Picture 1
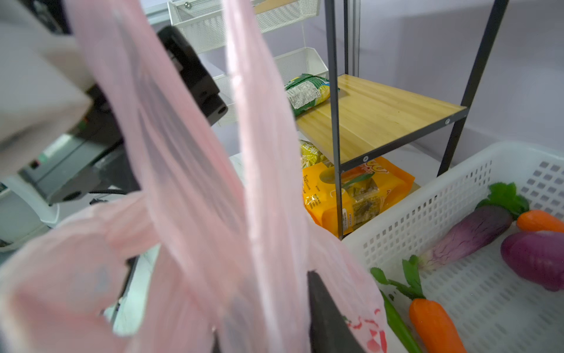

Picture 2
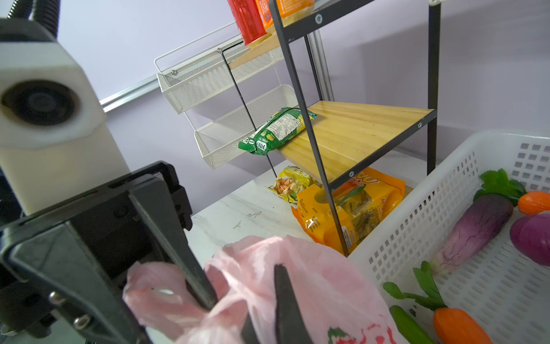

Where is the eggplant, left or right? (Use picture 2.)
right

